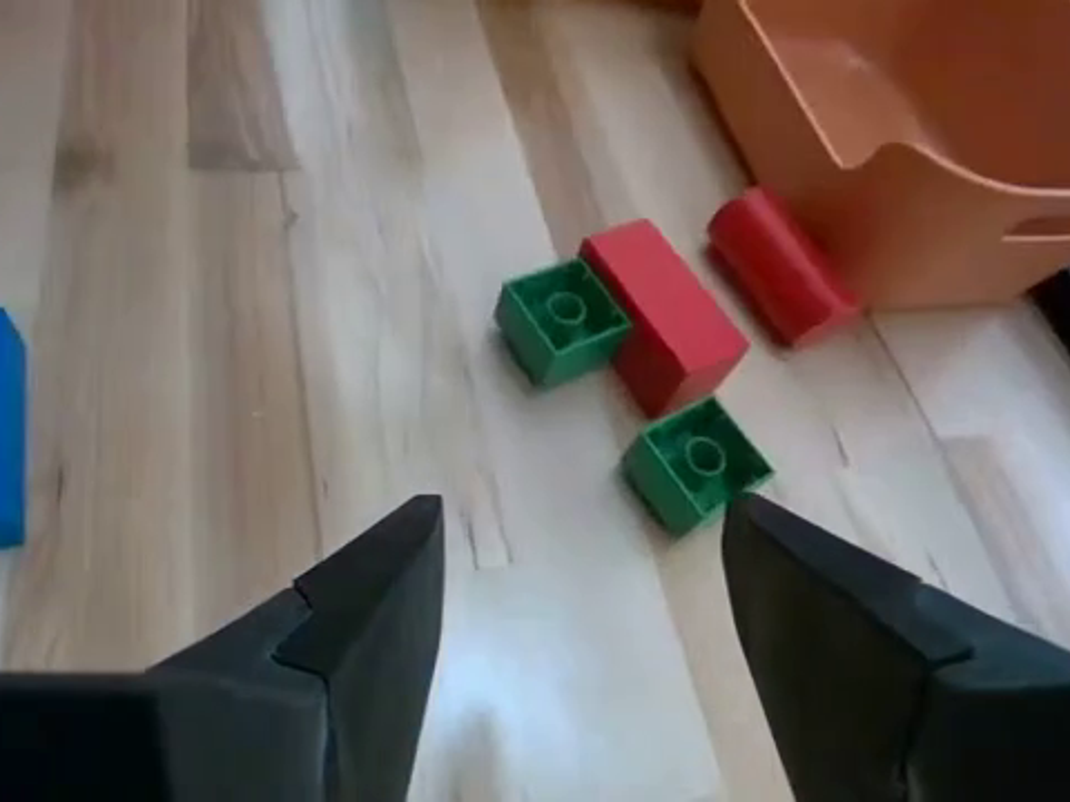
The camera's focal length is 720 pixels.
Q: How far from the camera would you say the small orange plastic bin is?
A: It's 35.4 cm away.
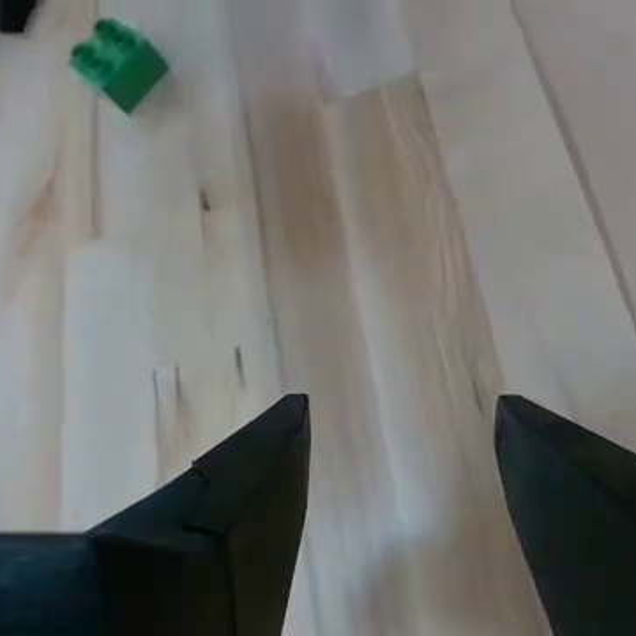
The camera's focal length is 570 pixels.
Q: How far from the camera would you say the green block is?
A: It's 26.7 cm away.
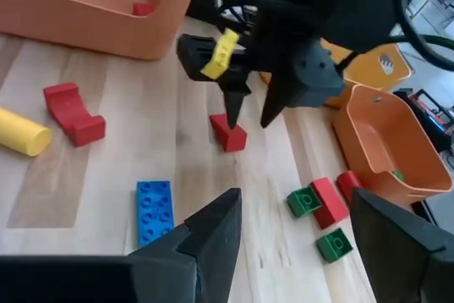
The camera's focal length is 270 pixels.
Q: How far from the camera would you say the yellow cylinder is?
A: It's 24.1 cm away.
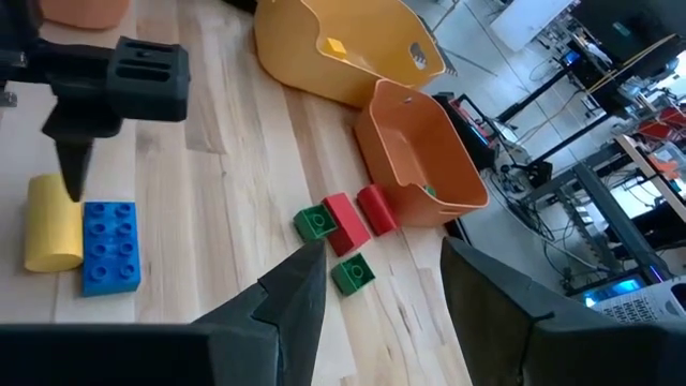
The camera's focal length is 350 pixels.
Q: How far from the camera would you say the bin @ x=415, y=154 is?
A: It's 57.1 cm away.
